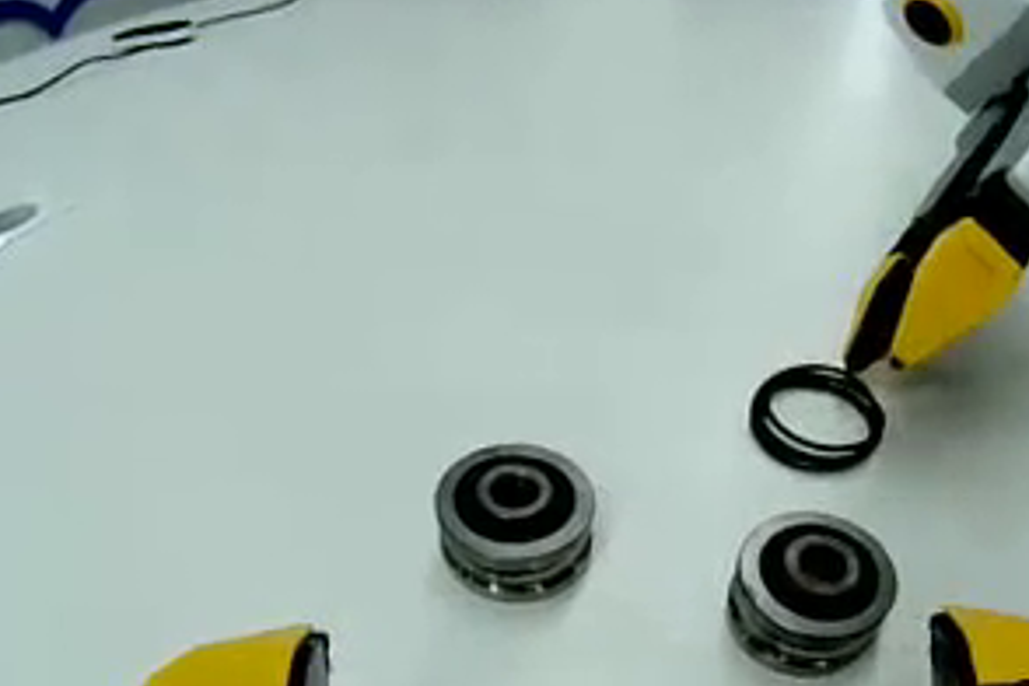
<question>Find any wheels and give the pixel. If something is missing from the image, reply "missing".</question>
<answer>[512, 519]</answer>
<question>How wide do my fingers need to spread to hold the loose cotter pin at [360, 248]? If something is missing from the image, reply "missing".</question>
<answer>missing</answer>
